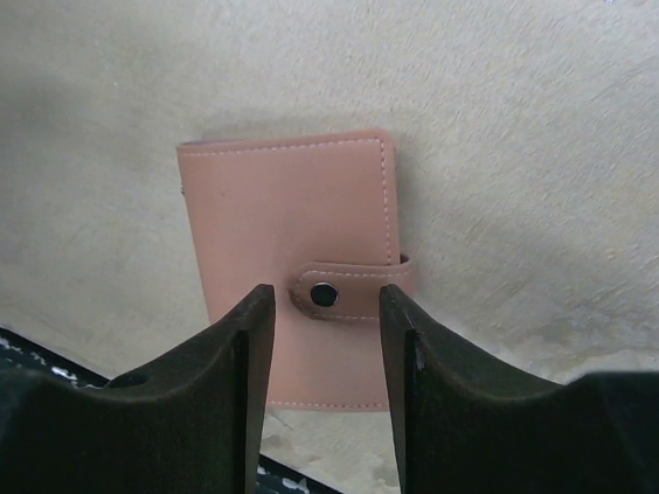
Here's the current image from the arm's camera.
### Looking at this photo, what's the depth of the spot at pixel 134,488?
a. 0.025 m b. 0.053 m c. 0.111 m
b.

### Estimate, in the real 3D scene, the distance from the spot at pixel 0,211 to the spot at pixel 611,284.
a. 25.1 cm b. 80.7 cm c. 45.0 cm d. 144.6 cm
a.

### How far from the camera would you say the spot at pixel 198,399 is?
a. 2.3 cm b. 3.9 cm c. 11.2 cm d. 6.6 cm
d.

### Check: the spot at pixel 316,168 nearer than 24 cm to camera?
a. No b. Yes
b.

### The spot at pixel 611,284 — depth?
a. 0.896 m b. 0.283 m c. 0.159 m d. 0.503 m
c.

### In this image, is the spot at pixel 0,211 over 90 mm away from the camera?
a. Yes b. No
a.

